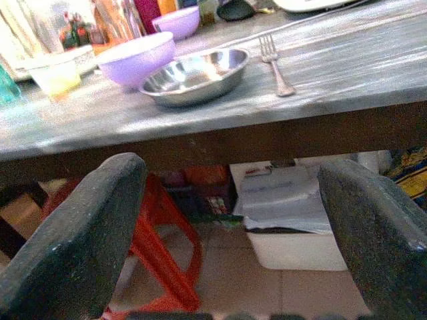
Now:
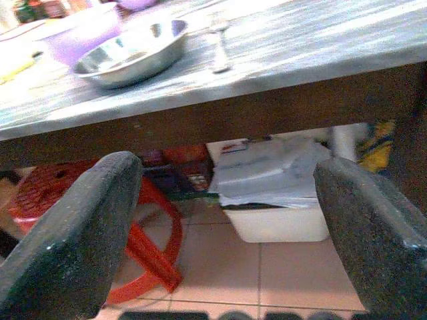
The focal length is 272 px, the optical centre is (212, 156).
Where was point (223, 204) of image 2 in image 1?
[248, 227]
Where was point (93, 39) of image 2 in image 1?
[152, 63]
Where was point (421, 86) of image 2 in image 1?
out of view
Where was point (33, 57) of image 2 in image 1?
[81, 78]
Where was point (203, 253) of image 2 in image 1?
[221, 277]
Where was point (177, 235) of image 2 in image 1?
[197, 257]
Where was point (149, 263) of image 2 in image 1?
[170, 283]
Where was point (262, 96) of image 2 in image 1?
[324, 118]
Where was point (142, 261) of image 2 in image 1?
[164, 281]
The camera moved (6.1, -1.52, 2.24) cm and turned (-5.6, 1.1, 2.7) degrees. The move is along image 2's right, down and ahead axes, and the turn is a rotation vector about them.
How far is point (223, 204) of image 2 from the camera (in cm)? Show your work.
Same point in image 1: (248, 227)
Lens distortion: small
With the camera's turn undone = (248, 227) rotated by (5.6, -1.1, -2.7) degrees = (245, 197)
Parallax in x = 245 - 223 = 22 px
Pixels from centre = 245 - 212 = 33 px
Depth = (focal length * move right - pixels from centre * move ahead) / parallax = (272 * 6.1 - 33 * 2.24) / 22 = (1659.2 - 73.92) / 22 = 1585.28 / 22 = 72.1 cm
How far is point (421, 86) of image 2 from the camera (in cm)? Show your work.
Same point in image 1: out of view, so can't triangulate
Depth by eye: about 23.3 cm
